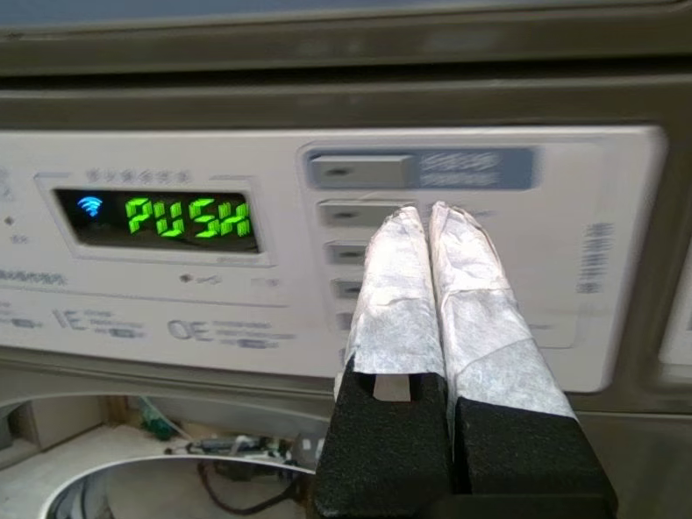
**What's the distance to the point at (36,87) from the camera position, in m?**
0.176

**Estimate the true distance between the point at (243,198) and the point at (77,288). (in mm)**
88

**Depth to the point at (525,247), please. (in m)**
0.173

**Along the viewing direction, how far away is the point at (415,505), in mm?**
73

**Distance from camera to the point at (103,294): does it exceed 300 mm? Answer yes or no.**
no

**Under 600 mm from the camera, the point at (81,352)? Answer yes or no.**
yes

